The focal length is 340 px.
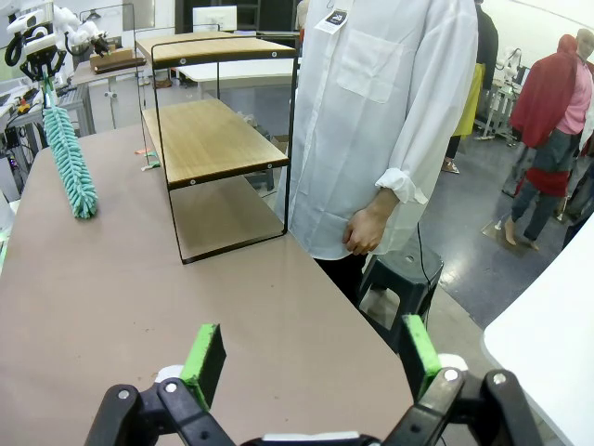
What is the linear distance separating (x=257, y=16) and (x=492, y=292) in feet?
21.747

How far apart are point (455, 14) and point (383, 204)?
1.383 ft

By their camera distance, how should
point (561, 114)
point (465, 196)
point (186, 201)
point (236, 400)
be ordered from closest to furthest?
point (236, 400) → point (186, 201) → point (561, 114) → point (465, 196)

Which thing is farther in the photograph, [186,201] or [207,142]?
[186,201]

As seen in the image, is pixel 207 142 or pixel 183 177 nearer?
pixel 183 177

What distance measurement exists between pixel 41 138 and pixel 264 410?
2753 millimetres

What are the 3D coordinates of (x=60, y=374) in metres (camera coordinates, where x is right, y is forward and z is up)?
(-0.336, 0.361, -0.205)

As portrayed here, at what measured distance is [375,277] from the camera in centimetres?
133.0

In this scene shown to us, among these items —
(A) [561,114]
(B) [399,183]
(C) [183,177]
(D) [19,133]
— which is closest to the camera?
(C) [183,177]

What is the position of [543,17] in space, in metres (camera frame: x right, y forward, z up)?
(3.445, 3.032, 2.985)

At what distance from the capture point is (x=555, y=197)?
181.2cm

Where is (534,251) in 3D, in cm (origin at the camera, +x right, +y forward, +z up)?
(175.3, 204.2, -15.0)

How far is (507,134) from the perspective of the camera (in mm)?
3963

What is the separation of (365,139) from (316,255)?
13.83 inches

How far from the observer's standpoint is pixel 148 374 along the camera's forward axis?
0.391 meters

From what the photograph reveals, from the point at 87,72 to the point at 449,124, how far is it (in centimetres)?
263.9

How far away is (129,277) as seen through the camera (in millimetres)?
526

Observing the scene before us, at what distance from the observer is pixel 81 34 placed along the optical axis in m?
1.742

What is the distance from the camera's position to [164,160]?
0.517 m

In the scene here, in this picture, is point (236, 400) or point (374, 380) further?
point (374, 380)

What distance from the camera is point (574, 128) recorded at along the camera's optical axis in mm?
1456

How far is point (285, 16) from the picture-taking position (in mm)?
6226

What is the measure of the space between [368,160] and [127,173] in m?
0.612
